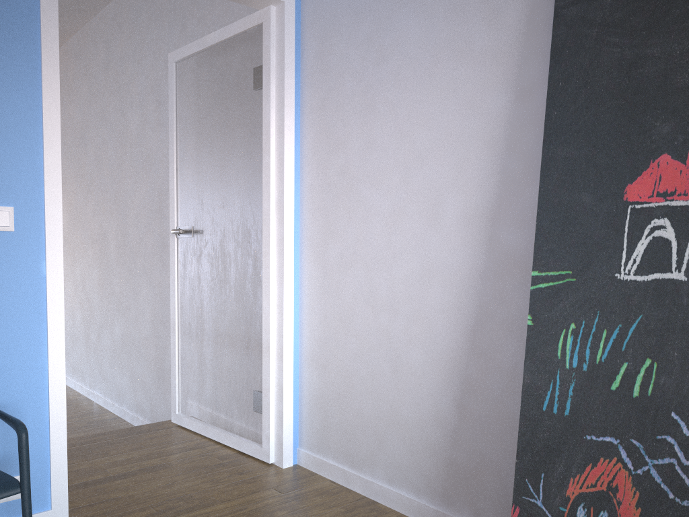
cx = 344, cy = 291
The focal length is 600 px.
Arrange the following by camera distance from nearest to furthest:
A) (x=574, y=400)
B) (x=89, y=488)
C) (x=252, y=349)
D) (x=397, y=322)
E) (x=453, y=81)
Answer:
(x=574, y=400) < (x=453, y=81) < (x=397, y=322) < (x=89, y=488) < (x=252, y=349)

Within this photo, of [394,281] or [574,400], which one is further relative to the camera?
[394,281]

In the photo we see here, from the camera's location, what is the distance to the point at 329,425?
102 inches

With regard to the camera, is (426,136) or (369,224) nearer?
(426,136)

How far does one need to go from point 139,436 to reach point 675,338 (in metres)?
2.67

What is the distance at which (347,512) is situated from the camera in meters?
2.27

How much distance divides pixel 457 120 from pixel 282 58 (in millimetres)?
996

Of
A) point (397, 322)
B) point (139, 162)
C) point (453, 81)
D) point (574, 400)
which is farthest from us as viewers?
point (139, 162)

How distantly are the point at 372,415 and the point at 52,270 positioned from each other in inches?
51.1

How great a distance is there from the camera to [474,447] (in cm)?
201

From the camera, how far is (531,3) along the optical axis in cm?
179

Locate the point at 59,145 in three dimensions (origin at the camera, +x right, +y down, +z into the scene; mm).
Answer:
(-974, -499, 2036)

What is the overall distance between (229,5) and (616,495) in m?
2.89

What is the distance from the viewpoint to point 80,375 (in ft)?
17.4

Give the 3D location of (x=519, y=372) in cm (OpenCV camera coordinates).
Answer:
(55, 25, 186)

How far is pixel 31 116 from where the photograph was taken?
6.51ft

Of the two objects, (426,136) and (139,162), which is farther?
(139,162)

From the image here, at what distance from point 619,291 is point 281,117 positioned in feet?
5.55

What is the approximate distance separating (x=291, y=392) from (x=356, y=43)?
1.52 metres

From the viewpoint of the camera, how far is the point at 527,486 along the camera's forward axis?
1.63m

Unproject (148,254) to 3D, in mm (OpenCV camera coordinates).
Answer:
(-1334, -253, 4052)

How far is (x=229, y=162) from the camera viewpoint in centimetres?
292

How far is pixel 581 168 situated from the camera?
5.15ft
